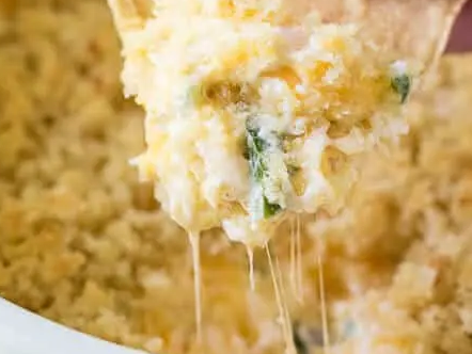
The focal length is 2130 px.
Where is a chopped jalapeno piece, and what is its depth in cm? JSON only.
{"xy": [260, 165], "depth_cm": 32.5}
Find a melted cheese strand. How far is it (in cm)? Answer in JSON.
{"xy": [284, 317], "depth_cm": 35.1}
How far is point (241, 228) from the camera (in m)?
0.330
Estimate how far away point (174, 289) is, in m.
0.371
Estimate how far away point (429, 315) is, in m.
0.359
